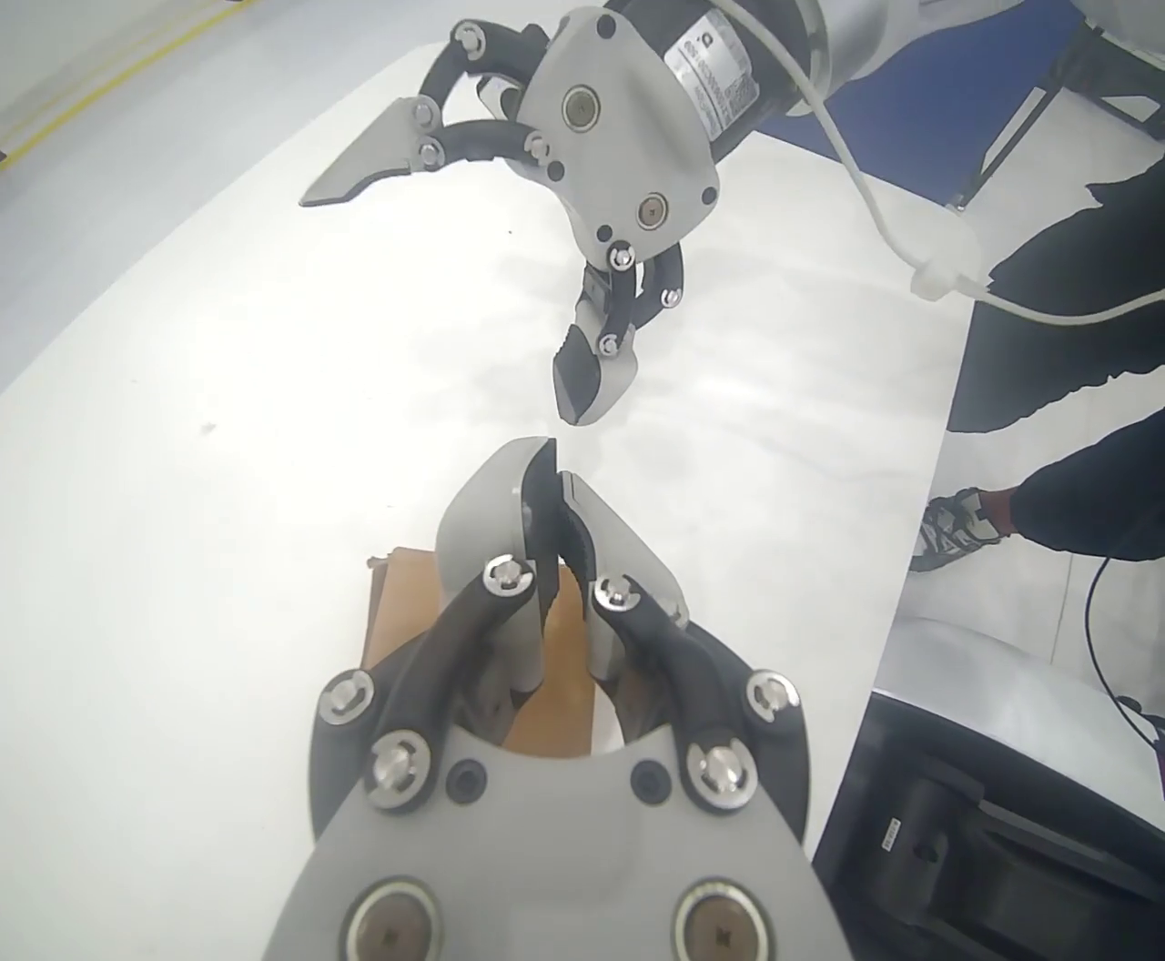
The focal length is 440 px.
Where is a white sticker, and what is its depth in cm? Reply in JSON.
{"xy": [710, 61], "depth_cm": 12.0}
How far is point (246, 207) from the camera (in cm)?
34.9
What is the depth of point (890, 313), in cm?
30.7
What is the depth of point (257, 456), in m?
0.267
